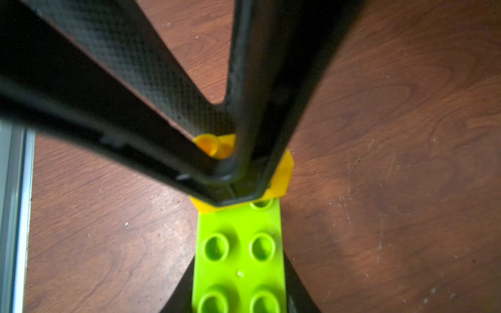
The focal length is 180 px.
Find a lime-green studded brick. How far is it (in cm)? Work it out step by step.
Position in the image: (239, 277)
Edges: (195, 259), (282, 255)
Size in pixels = √((282 − 195)² + (259 − 255)²) = 87 px
Actual size ≈ 3.3 cm
Depth = focal length × actual size / size in pixels = 180 × 3.3 / 87 = 6.8 cm
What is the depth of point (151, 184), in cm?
14.5
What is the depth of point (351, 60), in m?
0.15
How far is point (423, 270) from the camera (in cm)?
10.2
